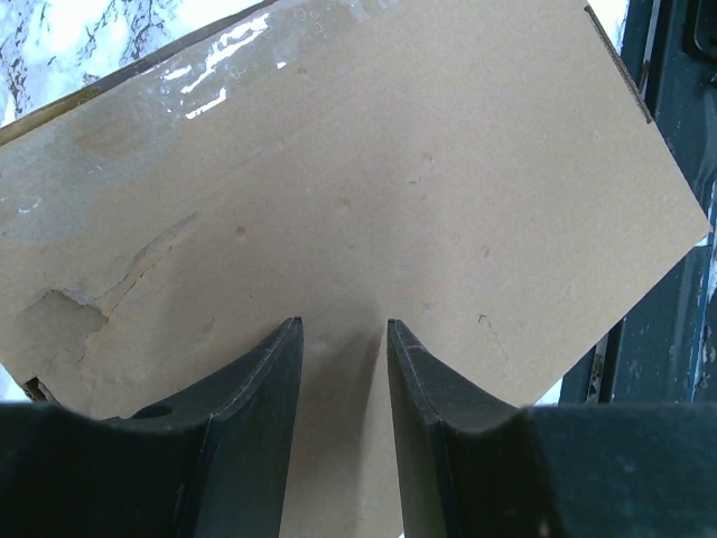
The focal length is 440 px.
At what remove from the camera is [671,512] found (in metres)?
0.03

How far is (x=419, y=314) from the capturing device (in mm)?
164

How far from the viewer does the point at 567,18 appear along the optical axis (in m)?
0.19

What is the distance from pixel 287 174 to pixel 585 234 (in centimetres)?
12.7

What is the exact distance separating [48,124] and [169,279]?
0.06 metres

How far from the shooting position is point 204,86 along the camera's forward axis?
0.473 ft

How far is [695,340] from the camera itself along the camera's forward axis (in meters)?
0.28

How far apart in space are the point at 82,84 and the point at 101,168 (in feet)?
0.28

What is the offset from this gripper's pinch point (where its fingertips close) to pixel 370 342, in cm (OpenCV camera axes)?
(1.0, 0.6, 0.9)

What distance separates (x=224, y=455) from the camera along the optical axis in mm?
67

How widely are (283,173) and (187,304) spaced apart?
5.4 cm

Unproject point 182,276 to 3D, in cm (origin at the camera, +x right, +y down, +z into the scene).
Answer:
(-5.8, 0.1, 14.1)

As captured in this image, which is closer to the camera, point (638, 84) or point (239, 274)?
point (239, 274)

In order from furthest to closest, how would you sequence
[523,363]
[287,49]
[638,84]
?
[638,84] → [523,363] → [287,49]

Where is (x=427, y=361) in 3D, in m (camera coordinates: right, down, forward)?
(0.016, 0.021, 0.104)

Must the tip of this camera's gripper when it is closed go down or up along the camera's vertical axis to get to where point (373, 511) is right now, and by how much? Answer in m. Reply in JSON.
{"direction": "down", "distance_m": 0.067}

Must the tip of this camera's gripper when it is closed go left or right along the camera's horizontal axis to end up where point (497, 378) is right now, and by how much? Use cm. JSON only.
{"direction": "right", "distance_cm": 6.0}

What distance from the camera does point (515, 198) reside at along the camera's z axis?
17.7cm

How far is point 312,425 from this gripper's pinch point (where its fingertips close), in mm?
36

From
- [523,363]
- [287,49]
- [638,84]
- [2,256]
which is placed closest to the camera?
[2,256]

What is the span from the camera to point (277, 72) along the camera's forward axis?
0.15 meters

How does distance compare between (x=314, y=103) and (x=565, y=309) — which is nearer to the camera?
(x=314, y=103)

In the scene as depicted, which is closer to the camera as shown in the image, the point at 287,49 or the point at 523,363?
the point at 287,49

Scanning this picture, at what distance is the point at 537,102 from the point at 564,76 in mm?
19

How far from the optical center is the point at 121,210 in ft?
0.45

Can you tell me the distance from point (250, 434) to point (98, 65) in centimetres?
19.0

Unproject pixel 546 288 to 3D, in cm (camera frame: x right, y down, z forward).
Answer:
(7.6, 0.6, 18.1)
